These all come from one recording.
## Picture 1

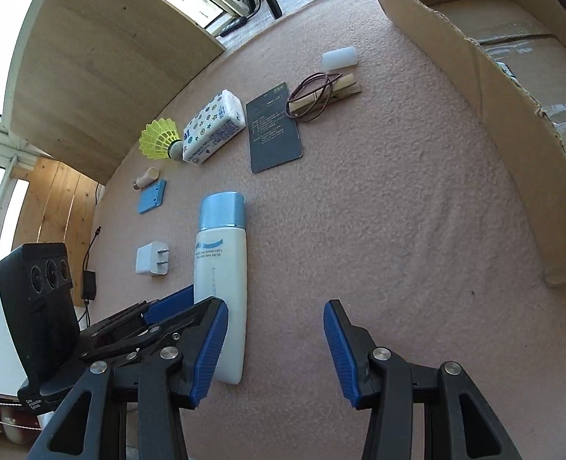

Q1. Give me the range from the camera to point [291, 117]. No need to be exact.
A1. 19 cm

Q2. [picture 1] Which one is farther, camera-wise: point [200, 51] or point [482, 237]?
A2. point [200, 51]

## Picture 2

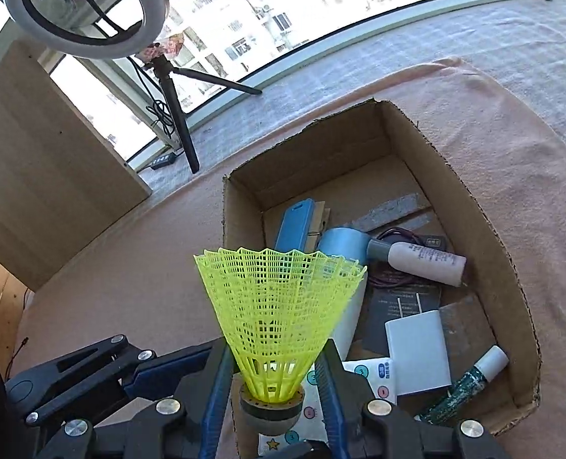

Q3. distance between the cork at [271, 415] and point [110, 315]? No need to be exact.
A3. 38 cm

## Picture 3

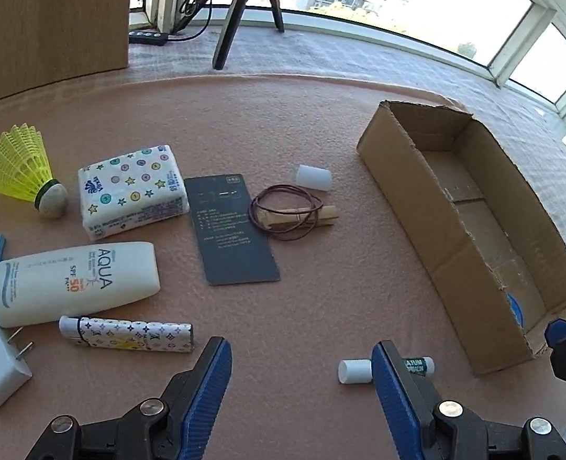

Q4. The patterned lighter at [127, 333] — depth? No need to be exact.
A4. 16 cm

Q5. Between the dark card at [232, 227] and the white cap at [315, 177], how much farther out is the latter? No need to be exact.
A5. 4 cm

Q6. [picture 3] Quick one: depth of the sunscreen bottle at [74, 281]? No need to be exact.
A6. 16 cm

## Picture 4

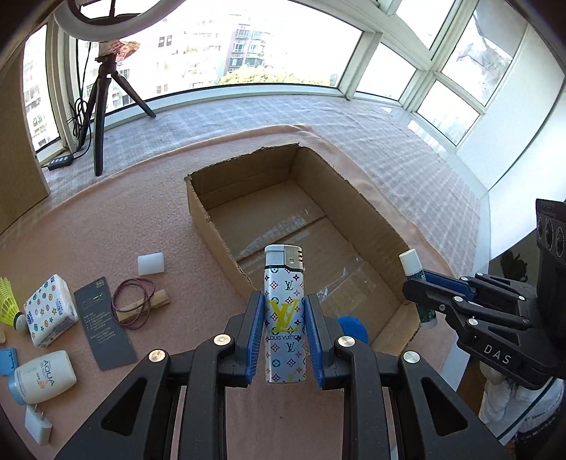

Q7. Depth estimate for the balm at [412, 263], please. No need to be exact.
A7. 15 cm

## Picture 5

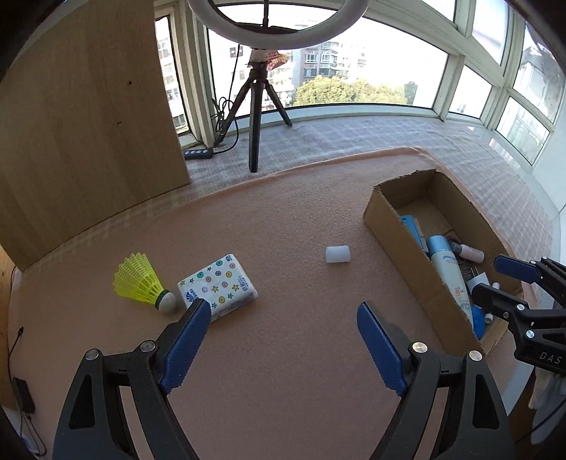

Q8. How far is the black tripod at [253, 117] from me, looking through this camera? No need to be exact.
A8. 32 cm

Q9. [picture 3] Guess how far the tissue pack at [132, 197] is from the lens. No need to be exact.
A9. 20 cm

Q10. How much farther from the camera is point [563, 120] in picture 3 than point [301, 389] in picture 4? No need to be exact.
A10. 83 cm

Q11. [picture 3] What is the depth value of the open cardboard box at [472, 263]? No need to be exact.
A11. 21 cm

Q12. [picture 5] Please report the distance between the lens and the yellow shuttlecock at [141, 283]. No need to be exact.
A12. 21 cm

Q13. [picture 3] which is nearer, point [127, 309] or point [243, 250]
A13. point [127, 309]

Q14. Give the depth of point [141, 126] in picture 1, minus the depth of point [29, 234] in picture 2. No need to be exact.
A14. -10 cm

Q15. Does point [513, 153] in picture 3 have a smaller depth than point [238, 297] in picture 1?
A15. no

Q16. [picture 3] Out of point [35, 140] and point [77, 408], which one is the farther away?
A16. point [35, 140]

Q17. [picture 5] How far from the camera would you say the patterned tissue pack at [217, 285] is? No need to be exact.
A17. 22 cm

